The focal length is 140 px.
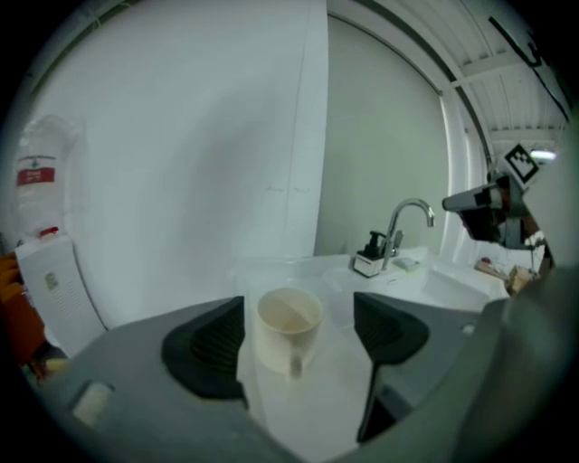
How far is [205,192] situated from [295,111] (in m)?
0.351

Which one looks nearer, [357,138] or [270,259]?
[270,259]

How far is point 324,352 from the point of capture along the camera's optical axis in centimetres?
19.4

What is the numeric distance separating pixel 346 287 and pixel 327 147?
1.684 feet

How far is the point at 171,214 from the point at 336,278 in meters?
0.510

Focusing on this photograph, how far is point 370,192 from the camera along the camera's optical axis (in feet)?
1.912

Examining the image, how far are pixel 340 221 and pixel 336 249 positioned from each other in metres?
0.123

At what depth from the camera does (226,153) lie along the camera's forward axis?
0.314 metres

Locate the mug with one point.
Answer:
(289, 331)

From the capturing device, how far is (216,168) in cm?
31.5

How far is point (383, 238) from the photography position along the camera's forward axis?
1.345 ft

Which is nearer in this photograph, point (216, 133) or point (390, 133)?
point (216, 133)

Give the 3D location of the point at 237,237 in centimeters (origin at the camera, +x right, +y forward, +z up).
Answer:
(-15.1, 35.9, -2.0)

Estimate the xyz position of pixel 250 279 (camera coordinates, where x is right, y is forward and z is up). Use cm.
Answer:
(-12.1, 36.7, -14.3)

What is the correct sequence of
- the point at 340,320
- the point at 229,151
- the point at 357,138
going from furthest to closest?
the point at 357,138 > the point at 229,151 > the point at 340,320

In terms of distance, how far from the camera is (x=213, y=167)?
312 millimetres

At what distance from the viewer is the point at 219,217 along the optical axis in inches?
13.31

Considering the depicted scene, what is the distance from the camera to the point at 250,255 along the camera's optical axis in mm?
375
